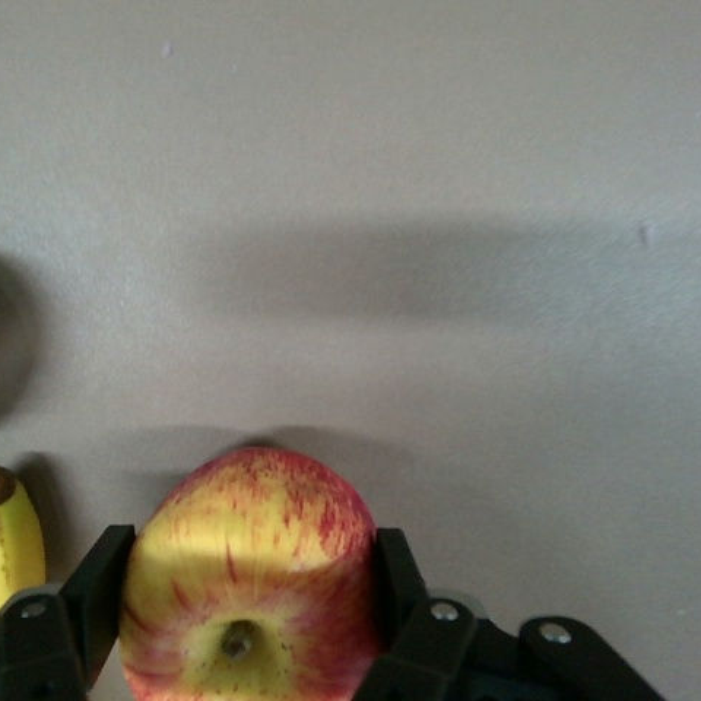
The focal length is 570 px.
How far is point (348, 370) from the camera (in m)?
0.186
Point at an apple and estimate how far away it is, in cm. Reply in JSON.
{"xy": [247, 587], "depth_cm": 12.2}
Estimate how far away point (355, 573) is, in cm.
12.9
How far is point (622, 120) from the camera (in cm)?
17.5
